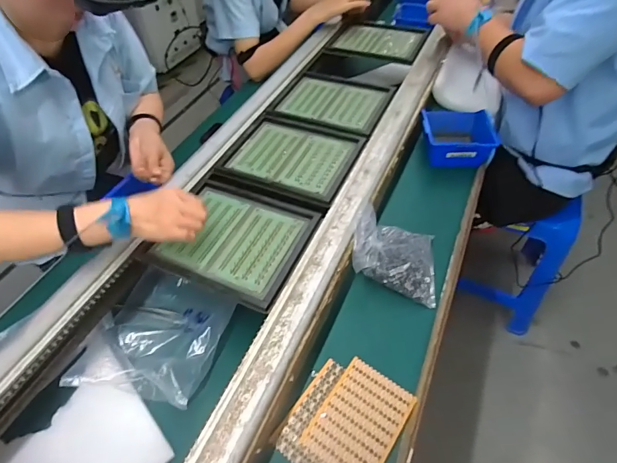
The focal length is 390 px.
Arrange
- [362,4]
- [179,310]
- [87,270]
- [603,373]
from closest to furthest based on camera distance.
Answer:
[87,270]
[179,310]
[362,4]
[603,373]

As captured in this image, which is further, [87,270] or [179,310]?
[179,310]

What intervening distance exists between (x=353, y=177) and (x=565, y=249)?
0.68 m

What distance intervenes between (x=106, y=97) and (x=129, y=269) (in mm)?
322

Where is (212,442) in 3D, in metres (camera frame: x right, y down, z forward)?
(-0.098, 0.213, 0.391)

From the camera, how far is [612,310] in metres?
1.26

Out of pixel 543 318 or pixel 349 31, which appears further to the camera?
pixel 543 318

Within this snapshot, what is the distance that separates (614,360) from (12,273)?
2.08m

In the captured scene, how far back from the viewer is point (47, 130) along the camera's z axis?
605mm

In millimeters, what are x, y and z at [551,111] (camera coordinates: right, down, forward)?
(456, -226, 761)

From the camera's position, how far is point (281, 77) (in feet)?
2.83

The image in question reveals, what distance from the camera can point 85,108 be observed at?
2.157 feet

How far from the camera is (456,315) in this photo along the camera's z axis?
1.15 meters

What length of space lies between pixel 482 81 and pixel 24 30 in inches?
33.34

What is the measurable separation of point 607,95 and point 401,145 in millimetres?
362

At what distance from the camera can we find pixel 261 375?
43.5cm

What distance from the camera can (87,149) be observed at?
67.3 centimetres

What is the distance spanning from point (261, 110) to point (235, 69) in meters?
0.51

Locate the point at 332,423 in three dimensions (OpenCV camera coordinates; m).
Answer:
(0.027, 0.224, 0.457)

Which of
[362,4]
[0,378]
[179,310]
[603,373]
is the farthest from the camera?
[603,373]

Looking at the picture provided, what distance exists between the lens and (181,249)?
568 mm

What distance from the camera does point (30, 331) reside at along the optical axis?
466mm

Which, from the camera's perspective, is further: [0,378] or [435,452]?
[435,452]
